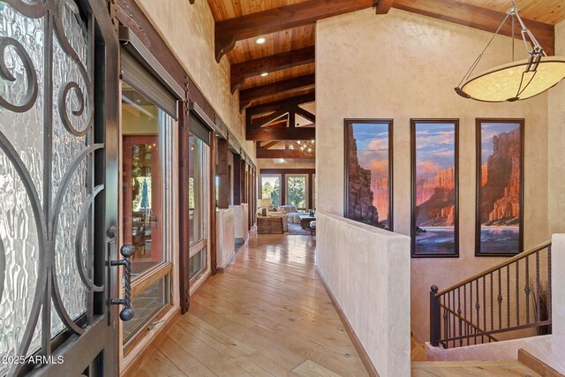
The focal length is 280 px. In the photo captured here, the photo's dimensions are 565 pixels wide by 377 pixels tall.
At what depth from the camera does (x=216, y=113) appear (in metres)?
4.28

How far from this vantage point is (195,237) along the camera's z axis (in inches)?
144

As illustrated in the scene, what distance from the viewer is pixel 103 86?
3.14ft

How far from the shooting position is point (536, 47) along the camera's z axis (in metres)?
2.13

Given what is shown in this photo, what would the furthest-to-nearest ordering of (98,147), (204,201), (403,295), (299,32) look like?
(299,32) > (204,201) > (403,295) > (98,147)

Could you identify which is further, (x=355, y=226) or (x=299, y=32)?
(x=299, y=32)

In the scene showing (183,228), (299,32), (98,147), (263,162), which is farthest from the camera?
(263,162)

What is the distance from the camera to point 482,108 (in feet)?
14.3

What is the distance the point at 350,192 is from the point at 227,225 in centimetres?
217

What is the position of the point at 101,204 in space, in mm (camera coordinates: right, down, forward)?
(-627, 55, 956)

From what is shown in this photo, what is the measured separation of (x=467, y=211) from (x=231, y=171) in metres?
5.34

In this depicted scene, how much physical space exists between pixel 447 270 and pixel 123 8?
5.04 metres

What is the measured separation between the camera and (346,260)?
2.49m

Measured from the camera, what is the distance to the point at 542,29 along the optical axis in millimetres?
4250

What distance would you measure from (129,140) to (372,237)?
2875mm

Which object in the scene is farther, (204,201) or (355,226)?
(204,201)

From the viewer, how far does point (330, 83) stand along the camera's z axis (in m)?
4.30

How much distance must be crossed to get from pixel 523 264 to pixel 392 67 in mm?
3675

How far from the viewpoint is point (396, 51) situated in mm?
4359

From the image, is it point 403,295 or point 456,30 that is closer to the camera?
point 403,295

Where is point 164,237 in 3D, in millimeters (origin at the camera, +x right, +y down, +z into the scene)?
(-1155, 485, 2697)

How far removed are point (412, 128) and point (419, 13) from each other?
184 centimetres

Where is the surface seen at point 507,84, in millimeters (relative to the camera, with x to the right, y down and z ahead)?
(2062, -956, 2525)
